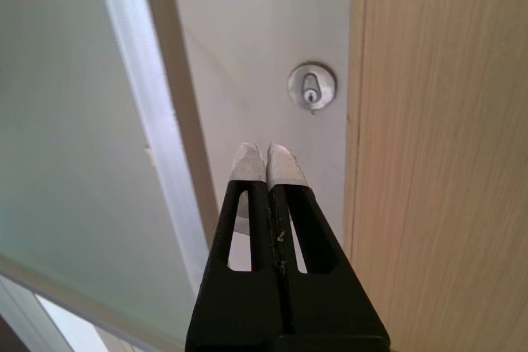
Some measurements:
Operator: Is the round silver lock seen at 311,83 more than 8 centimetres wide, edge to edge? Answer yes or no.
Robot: No
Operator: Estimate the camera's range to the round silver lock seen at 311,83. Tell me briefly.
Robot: Somewhere near 35 centimetres.
